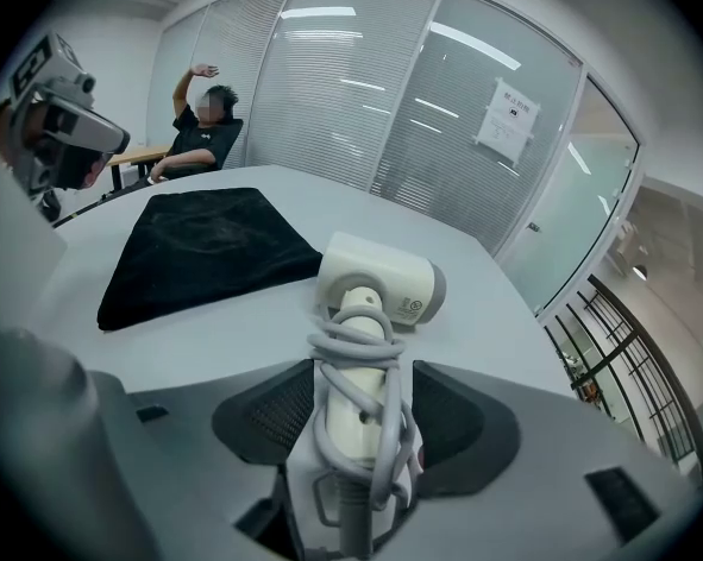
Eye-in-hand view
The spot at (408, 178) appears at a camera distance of 1020 millimetres.
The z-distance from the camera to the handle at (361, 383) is 85 millimetres.
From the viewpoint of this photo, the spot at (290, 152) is 1110 millimetres away.
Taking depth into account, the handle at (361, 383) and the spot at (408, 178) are 1218 millimetres apart.
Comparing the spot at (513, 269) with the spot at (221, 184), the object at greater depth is the spot at (513, 269).
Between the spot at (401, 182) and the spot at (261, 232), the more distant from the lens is the spot at (401, 182).
